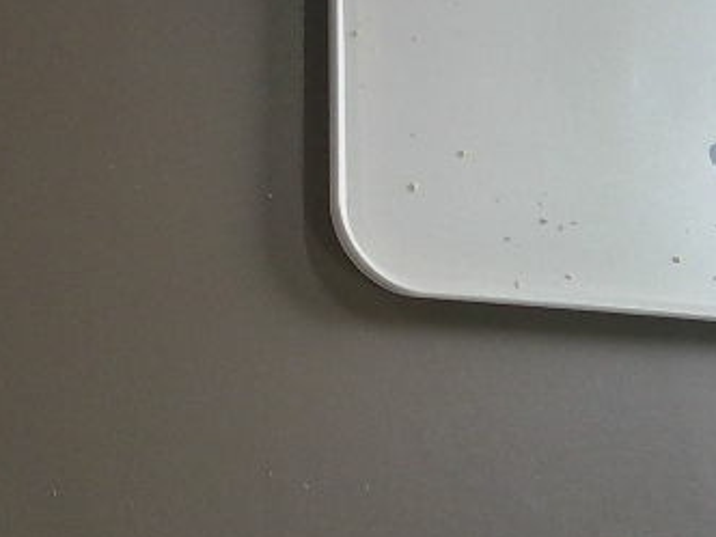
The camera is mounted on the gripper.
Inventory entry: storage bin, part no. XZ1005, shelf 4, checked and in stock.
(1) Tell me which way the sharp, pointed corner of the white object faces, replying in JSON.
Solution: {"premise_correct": false, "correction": "The visible corner of the white object is rounded, not sharp or pointed.", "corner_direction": "lower left"}
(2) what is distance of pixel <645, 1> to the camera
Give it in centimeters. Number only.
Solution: 46.5
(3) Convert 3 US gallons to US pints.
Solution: 24 US pints
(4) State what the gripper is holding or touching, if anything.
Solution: Nothing visible; no gripper is in view.
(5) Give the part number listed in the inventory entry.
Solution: XZ1005
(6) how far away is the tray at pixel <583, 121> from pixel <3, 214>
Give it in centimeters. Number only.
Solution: 24.3
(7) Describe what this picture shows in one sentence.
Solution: A pale, flat, tray-like object with a raised rim and small specks scattered on it lies on a plain dark grey-brown surface.
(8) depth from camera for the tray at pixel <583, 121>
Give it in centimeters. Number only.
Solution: 43.3
